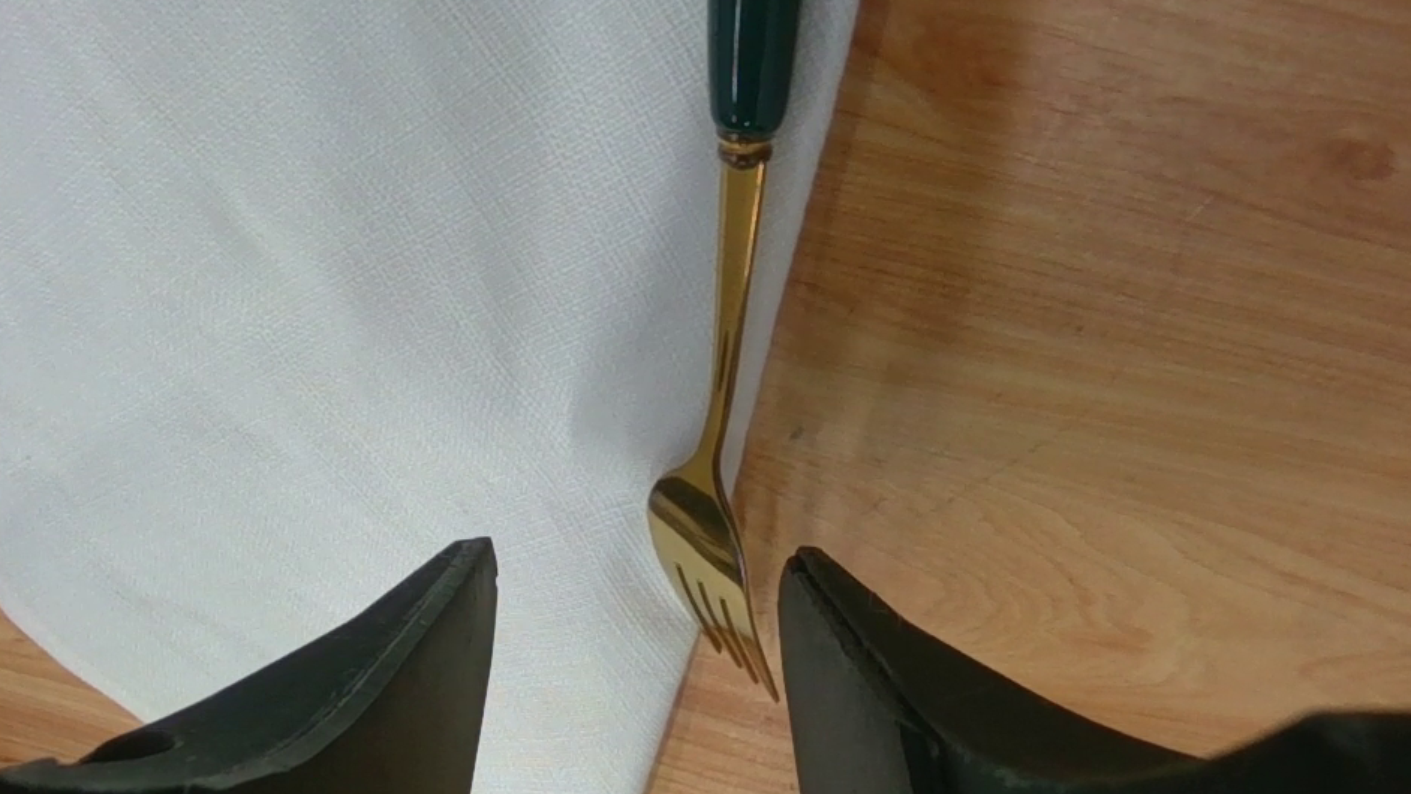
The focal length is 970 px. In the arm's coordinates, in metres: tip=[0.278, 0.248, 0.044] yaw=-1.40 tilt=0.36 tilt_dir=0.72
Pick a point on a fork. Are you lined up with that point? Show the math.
Fork: at (730, 342)
Going straight down, the gripper lands at: (666, 458)
Error right in the image ≈ 0.011 m
Error up in the image ≈ 0.026 m
Image right, in the arm's axes = (cos(yaw), sin(yaw)) = (cos(-1.40), sin(-1.40)) = (0.170, -0.985)
Image up, in the arm's axes = (-sin(yaw), cos(yaw)) = (0.985, 0.170)
Move = error right × image right + error up × image up = 0.011 × (0.170, -0.985) + 0.026 × (0.985, 0.170) = (0.027, -0.006) m
New position = tip + move = (0.278, 0.248) + (0.027, -0.006) = (0.305, 0.242) m
Distance to move = √(0.027² + (-0.006)²) = 0.028 m
Lined up (within 0.02 m)? 0.028 ≥ 0.02, so no
